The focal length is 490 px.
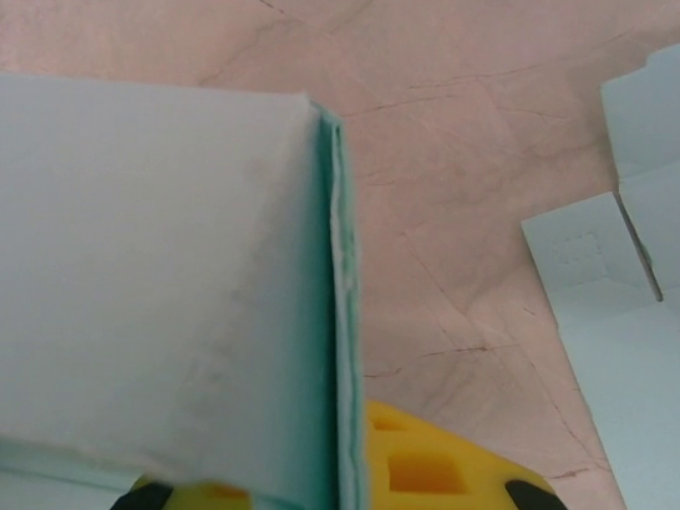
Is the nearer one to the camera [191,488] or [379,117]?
[191,488]

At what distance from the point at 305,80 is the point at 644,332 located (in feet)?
0.595

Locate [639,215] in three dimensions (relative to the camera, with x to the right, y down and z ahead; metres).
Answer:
(0.115, -0.015, 0.188)

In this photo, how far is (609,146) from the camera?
0.643ft

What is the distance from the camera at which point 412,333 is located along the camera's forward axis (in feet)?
0.679

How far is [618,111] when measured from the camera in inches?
7.07

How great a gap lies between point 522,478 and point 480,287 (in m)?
0.142

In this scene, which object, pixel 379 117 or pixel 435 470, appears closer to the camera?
pixel 435 470

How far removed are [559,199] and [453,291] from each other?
0.185ft

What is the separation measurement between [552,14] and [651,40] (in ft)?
0.132

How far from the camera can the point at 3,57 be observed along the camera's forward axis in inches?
11.77

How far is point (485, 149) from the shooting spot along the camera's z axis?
209 mm

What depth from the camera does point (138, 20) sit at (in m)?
0.272

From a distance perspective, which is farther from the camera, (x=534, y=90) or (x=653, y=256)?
(x=534, y=90)

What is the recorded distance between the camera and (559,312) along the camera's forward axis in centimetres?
19.2

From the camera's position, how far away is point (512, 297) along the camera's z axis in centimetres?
19.8

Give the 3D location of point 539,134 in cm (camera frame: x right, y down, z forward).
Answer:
(8.3, -5.0, 20.4)

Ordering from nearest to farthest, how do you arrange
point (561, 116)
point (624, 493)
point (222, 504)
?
point (222, 504), point (624, 493), point (561, 116)

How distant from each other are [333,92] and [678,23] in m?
0.144

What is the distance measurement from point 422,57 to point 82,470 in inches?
8.43

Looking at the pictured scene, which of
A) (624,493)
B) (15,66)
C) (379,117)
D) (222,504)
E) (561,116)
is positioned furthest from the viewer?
(15,66)

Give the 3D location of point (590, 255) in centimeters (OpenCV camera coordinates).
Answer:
(9.7, 0.0, 19.1)

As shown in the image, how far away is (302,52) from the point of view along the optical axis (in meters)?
0.240
